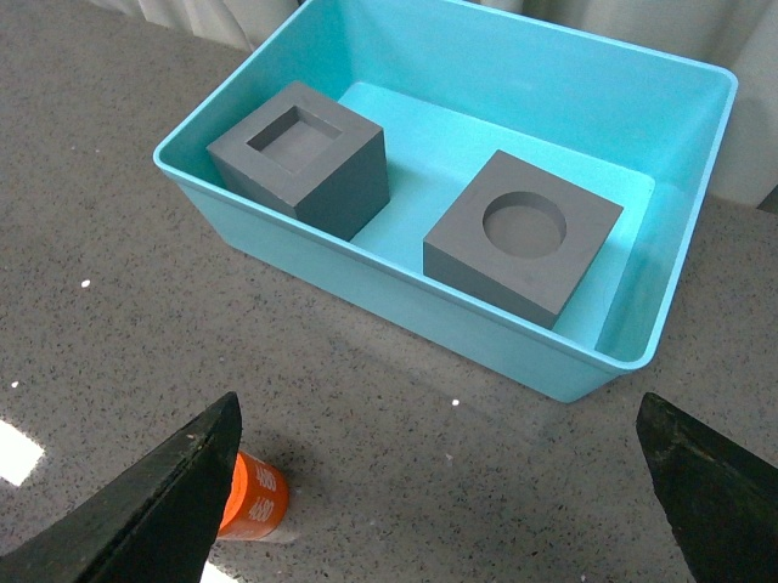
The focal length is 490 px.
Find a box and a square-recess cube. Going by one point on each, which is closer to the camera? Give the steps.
Box: at (463, 81), depth ≈ 42.5 cm
Square-recess cube: at (304, 157), depth ≈ 35.0 cm
Depths: 35.0 < 42.5
Closer: square-recess cube
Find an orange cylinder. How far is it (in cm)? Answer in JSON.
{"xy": [255, 509], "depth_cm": 24.9}
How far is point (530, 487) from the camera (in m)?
0.30
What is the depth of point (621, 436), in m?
0.31
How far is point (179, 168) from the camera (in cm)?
33.2
